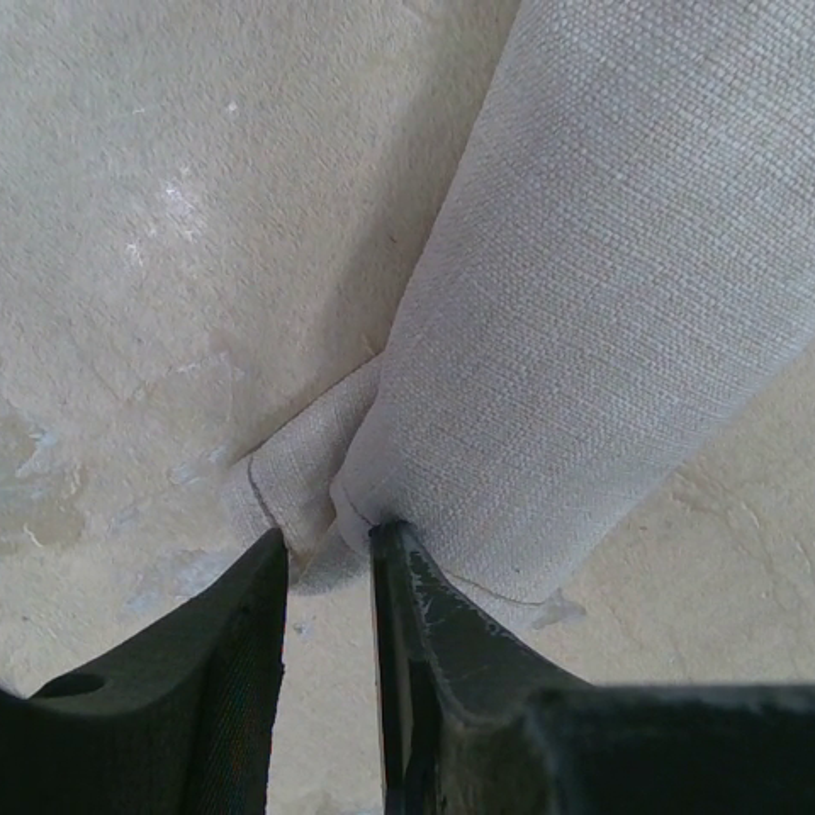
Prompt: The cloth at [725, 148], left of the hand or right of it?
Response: Right

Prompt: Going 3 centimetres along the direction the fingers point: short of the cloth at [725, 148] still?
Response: No

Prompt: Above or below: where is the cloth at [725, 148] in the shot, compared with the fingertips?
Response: Above

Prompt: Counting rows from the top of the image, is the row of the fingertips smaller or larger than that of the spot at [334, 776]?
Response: Smaller

